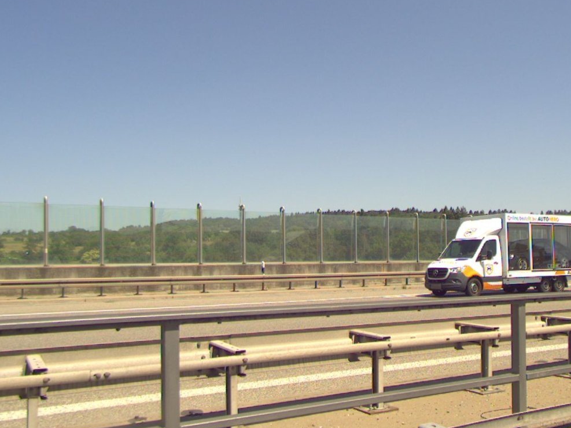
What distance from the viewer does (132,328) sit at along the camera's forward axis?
1119cm

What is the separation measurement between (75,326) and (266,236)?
49582 millimetres

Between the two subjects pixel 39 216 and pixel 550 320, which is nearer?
pixel 550 320

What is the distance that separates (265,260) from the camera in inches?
1009

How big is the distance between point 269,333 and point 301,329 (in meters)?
0.76

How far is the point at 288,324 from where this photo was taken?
1153 cm

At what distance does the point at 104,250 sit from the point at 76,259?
1081 mm

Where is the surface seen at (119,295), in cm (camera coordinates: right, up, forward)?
(-603, -288, 2091)

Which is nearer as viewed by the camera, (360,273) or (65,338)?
(65,338)

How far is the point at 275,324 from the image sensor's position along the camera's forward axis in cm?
1168

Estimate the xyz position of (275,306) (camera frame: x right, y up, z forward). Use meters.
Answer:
(-0.28, -2.47, 15.85)

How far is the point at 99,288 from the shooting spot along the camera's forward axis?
21925 mm

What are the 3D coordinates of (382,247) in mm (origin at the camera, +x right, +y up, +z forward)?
(4946, -1634, 28924)

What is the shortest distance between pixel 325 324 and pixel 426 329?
6055 mm

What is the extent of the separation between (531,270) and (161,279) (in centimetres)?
1443

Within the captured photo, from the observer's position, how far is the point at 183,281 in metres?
23.9

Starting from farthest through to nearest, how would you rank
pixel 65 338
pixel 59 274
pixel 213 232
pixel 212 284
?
1. pixel 213 232
2. pixel 212 284
3. pixel 59 274
4. pixel 65 338

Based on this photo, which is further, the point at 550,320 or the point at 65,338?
the point at 65,338

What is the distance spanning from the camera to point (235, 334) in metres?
9.97

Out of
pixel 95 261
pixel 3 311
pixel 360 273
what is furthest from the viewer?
pixel 360 273

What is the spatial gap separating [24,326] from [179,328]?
3.31m

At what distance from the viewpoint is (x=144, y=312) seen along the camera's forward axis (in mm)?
14586

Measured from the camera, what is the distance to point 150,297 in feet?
66.0
